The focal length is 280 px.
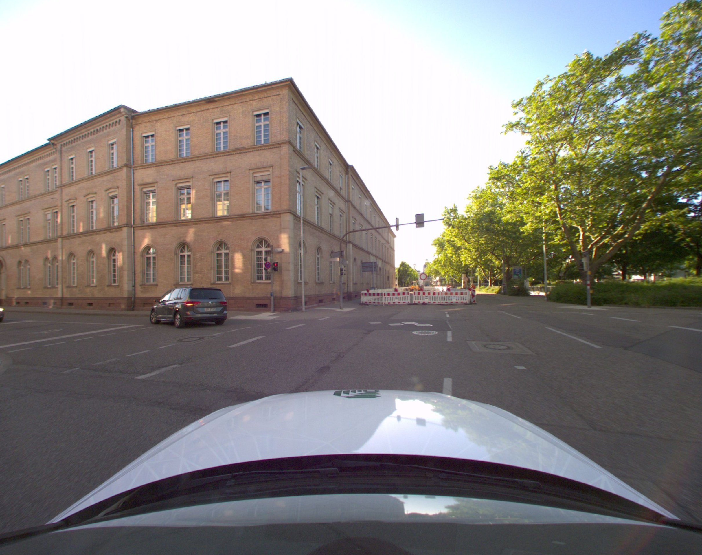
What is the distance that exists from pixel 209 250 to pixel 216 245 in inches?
19.6

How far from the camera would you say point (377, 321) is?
11622mm

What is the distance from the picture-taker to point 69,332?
1064 centimetres

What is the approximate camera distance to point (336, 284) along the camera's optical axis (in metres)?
25.4

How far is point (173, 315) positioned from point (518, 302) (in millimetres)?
24370

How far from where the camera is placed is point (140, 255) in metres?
19.8

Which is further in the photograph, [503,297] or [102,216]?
[503,297]

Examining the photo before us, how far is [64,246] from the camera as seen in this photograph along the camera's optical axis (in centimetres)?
2334

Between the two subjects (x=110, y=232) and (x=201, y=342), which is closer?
(x=201, y=342)

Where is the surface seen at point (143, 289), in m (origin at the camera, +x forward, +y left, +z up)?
(19.70, 14.49, -0.85)

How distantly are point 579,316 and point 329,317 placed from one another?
1133 cm

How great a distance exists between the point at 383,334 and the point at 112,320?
15459 mm

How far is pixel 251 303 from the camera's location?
56.9ft

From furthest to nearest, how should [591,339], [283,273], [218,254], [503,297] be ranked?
1. [503,297]
2. [218,254]
3. [283,273]
4. [591,339]

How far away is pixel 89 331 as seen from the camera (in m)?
10.7

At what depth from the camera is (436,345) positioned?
268 inches

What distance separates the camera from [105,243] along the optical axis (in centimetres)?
2094

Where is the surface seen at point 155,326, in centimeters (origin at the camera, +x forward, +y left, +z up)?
(1194, 830, -204)

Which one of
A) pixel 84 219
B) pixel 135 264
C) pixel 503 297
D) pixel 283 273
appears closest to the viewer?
pixel 283 273

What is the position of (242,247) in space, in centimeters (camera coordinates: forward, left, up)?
(1770, 681, 185)

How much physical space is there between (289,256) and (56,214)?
962 inches

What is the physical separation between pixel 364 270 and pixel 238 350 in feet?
85.9

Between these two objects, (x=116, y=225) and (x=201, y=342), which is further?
(x=116, y=225)
